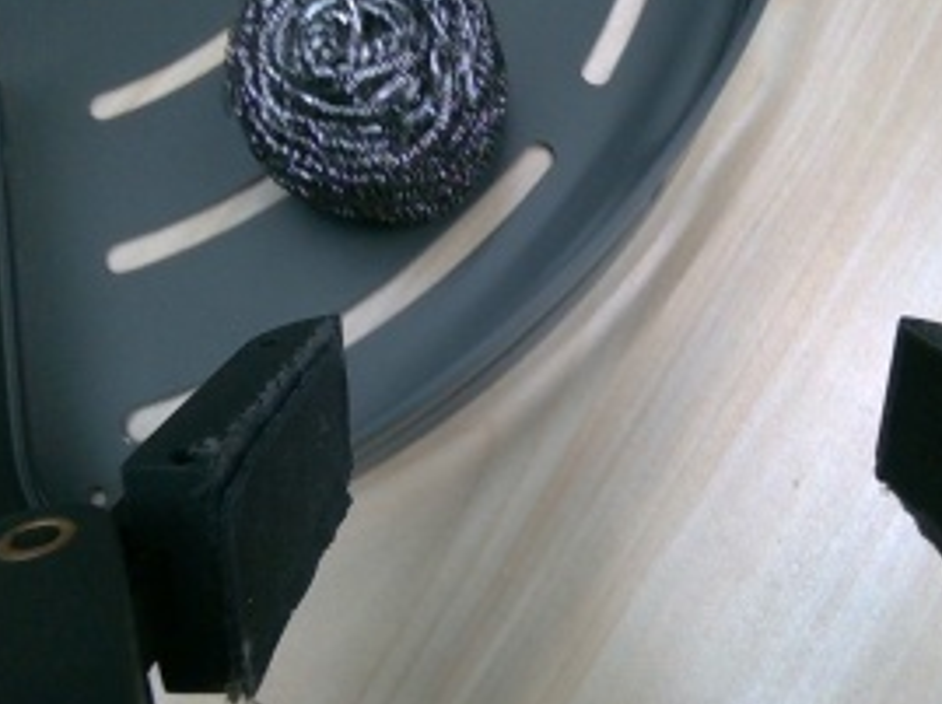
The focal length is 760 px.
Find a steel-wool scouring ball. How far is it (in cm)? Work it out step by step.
Position in the image: (372, 78)
Edge pixels: (229, 82), (506, 82)
Size in pixels = 506 − 229 = 277 px
Actual size ≈ 5.6 cm
Depth = focal length × actual size ÷ size in pixels = 760 × 5.6 ÷ 277 = 15.4 cm
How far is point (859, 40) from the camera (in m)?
0.201
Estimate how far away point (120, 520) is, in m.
0.066
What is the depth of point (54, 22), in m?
0.195
